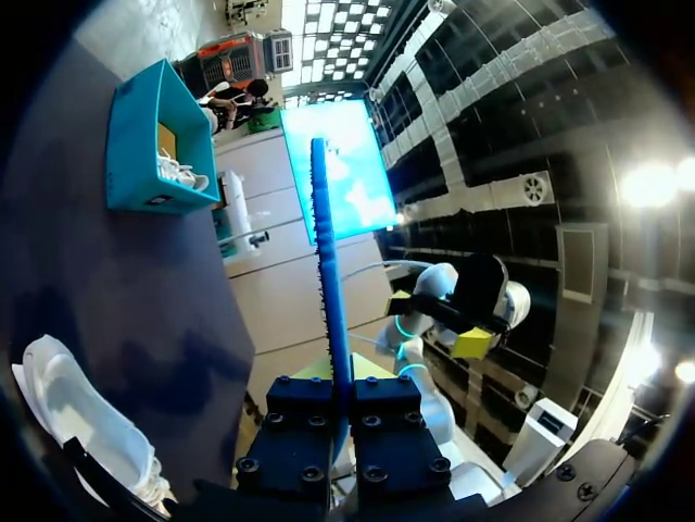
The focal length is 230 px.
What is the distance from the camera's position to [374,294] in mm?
2281

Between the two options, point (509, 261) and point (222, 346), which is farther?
point (509, 261)

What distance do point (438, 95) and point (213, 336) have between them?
20.894 ft

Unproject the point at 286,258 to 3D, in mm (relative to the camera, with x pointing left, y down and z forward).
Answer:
(580, -82, 2202)

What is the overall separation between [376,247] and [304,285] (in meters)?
0.82

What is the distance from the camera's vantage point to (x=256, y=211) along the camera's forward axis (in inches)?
90.56

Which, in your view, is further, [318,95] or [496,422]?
[318,95]

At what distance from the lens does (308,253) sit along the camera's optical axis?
2.24 meters

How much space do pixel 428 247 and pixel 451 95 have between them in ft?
14.35

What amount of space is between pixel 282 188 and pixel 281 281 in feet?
3.27

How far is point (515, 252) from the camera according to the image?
160.13 inches

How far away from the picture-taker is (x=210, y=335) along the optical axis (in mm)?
594

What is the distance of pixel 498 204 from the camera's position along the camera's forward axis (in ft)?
13.12

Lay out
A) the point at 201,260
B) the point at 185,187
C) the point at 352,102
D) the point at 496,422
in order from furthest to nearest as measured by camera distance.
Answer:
the point at 496,422, the point at 352,102, the point at 201,260, the point at 185,187

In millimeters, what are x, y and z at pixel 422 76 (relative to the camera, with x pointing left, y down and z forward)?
(-2024, -4946, 4201)

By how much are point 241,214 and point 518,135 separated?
4.87 m

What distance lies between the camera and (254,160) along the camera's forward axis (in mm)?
2238

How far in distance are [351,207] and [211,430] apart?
1.46m

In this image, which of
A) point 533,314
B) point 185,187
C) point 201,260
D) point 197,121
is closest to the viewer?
point 185,187

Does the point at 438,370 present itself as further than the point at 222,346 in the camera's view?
Yes

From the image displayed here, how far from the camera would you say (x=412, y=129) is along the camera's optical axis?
5.49 meters

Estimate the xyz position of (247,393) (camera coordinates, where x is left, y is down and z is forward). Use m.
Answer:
(1.080, 1.389, 2.086)

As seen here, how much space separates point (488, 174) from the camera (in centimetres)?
398.0
